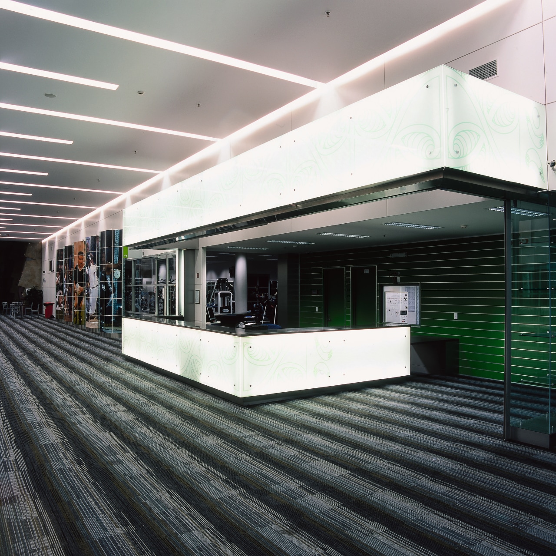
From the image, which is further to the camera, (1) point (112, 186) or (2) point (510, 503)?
(1) point (112, 186)

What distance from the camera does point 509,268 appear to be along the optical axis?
4.45 m

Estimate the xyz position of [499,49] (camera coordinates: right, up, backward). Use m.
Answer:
(2.19, 2.26, -4.49)

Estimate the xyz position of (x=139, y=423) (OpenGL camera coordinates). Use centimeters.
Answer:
(-153, -161, -504)

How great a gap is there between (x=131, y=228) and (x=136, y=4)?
564 cm

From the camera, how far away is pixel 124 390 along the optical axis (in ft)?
21.8

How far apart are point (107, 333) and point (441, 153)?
13.6m

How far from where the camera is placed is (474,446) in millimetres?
4344

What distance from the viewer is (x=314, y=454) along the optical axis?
4086mm

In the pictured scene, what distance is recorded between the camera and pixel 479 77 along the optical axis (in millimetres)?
4664

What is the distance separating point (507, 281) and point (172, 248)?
7.91 metres

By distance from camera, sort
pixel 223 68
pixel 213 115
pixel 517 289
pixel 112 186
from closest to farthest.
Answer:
pixel 517 289 < pixel 223 68 < pixel 213 115 < pixel 112 186

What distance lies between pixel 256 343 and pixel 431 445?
7.91ft

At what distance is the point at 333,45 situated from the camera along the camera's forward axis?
5.21 m

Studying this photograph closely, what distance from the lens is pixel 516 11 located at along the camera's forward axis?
4332mm

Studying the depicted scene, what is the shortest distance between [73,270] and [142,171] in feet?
32.5

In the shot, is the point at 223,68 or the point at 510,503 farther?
the point at 223,68

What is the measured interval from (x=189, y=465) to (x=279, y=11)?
14.2 ft

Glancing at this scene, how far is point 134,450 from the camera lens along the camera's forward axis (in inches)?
165

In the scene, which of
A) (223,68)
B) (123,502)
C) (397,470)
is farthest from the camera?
(223,68)

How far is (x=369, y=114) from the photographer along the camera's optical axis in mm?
3842

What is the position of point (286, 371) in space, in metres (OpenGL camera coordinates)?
(0.11, -1.25, -6.09)

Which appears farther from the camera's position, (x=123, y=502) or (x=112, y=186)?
(x=112, y=186)
